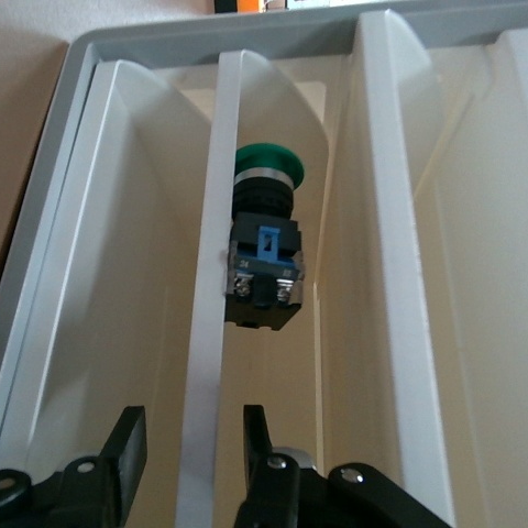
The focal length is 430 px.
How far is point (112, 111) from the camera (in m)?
0.217
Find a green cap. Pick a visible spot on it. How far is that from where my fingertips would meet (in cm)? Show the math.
Where the fingertips would meet: pixel (195, 429), depth ≈ 16.4 cm
Green cap: pixel (259, 154), depth ≈ 19.0 cm
Forward = object depth − fingertip depth = 19.0 − 16.4 = 2.6 cm
Right of the fingertips ≈ 2.7 cm
Down from the fingertips ≈ -11.3 cm
Distance = √(forward² + right² + down²) = √(2.6² + 2.7² + (-11.3)²) = 11.9 cm
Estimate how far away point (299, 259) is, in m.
0.170
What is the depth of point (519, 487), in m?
0.179
